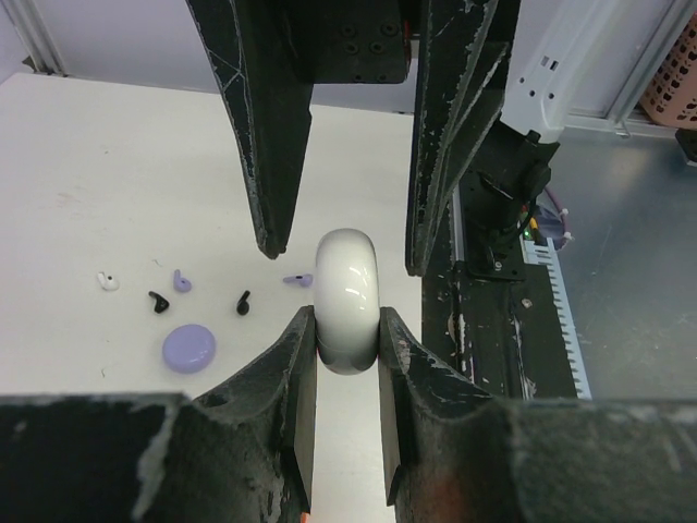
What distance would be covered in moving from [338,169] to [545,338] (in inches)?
13.87

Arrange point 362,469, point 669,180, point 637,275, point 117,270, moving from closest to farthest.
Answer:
point 362,469 < point 117,270 < point 637,275 < point 669,180

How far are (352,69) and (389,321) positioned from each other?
9.9 centimetres

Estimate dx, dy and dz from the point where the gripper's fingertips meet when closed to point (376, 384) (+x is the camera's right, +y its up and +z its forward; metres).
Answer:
(0.023, -0.101, 0.265)

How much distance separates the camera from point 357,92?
76.4 centimetres

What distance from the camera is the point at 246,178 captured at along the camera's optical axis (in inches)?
5.28

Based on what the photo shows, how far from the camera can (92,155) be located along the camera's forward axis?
23.59 inches

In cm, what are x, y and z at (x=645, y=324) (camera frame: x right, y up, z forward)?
(32.6, -7.1, 47.3)

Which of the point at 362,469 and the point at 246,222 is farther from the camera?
the point at 246,222

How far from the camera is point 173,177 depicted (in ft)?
1.906

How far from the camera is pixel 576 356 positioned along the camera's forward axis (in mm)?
443

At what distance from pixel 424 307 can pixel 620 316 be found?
0.223 m

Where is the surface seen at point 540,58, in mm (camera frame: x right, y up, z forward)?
(175, 190, 396)

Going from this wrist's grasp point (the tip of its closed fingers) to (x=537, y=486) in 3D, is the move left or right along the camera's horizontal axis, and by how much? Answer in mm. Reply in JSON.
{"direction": "right", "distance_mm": 16}

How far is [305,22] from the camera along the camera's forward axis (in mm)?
145

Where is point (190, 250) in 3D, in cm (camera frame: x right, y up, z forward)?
(-19.6, 1.3, 50.3)

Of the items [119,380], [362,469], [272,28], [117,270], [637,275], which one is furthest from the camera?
[637,275]

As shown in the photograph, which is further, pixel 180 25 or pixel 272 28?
pixel 180 25

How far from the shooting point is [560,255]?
53.2 cm

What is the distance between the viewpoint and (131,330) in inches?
17.04

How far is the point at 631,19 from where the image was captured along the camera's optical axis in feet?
2.047

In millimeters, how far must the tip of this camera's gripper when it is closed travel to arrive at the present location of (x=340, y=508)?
269

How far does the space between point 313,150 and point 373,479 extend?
1.488ft

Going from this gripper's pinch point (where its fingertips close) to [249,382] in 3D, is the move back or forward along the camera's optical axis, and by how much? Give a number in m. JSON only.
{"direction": "back", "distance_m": 0.065}

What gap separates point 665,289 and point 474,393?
55.6 cm

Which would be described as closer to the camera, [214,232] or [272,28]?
[272,28]

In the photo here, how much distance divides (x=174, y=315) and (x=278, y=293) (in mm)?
110
